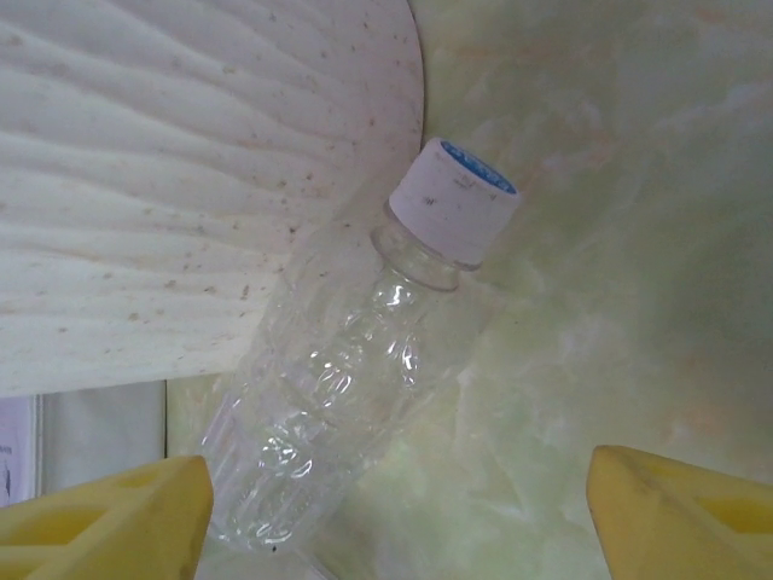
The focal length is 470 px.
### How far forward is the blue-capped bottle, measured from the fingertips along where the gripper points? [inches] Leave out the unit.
1.7

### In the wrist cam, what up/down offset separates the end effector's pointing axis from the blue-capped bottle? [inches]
up by 0.4

